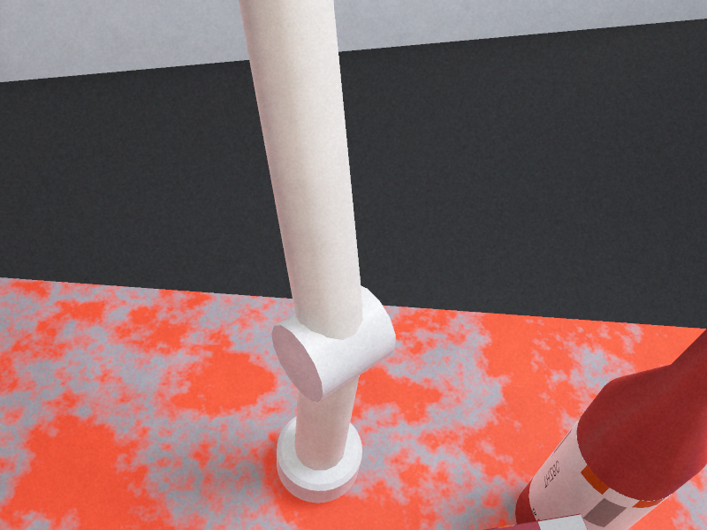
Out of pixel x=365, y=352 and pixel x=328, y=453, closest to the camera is pixel x=365, y=352.
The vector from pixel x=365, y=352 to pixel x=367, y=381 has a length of 24 centimetres.
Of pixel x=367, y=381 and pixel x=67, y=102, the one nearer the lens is pixel x=367, y=381.
